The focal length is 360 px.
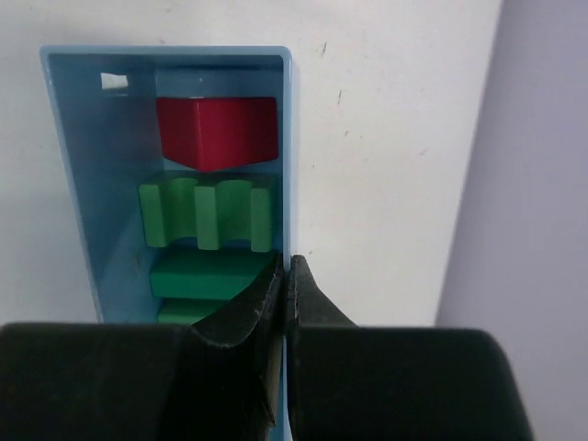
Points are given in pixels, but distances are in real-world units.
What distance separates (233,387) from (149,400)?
2.6cm

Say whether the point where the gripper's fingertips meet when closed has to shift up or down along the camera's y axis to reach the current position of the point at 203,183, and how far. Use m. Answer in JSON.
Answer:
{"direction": "up", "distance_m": 0.034}

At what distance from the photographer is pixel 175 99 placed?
144 millimetres

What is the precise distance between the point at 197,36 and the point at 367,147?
17.0 centimetres

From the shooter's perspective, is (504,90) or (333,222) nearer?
(333,222)

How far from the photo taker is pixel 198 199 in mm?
149

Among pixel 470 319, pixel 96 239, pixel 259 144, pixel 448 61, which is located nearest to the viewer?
pixel 96 239

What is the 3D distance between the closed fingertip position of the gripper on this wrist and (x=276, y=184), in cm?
3.8

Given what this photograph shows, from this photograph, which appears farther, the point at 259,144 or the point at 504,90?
the point at 504,90

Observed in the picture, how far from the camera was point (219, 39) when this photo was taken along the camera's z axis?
7.71 inches

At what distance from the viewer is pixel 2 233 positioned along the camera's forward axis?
0.151 meters

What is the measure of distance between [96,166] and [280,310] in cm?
9.2

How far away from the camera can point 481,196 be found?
0.502 m

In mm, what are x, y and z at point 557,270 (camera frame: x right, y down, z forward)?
(321, 66, 448)

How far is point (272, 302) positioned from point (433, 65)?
33.4 centimetres

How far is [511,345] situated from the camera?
0.499 m

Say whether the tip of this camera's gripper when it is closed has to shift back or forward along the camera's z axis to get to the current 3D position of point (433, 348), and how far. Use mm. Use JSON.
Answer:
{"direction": "back", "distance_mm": 116}

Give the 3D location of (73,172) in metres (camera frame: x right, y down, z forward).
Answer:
(-0.078, -0.016, 0.122)

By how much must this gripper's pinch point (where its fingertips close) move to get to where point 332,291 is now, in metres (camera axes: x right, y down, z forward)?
(0.033, 0.047, 0.176)

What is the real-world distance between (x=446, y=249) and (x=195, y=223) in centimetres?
40.4

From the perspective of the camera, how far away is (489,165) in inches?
19.30

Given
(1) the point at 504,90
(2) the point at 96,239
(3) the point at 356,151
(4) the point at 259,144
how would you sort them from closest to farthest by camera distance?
(2) the point at 96,239 → (4) the point at 259,144 → (3) the point at 356,151 → (1) the point at 504,90

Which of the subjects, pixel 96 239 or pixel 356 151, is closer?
pixel 96 239

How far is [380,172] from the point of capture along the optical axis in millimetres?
332

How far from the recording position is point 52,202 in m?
0.161

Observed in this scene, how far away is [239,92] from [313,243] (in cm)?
15.3

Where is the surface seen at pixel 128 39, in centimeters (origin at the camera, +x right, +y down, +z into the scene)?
(-8.1, -8.3, 16.6)
